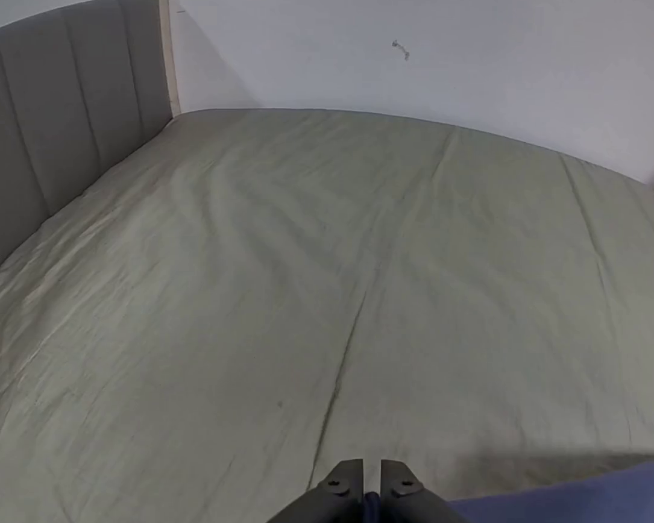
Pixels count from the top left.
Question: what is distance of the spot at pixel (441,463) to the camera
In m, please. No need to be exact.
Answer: 0.20 m

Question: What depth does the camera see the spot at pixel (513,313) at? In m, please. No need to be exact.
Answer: 0.31 m

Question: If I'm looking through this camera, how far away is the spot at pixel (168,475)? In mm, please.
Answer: 195 mm

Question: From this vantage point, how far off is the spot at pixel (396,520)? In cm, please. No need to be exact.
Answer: 7 cm

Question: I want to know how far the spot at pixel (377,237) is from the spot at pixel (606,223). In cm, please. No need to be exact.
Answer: 44 cm

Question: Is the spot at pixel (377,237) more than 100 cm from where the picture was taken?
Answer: No

